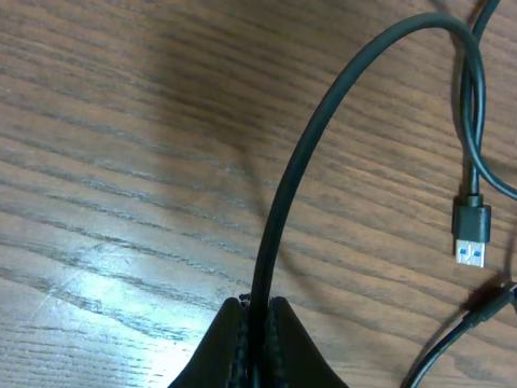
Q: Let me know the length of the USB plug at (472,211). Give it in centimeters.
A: 3.5 centimetres
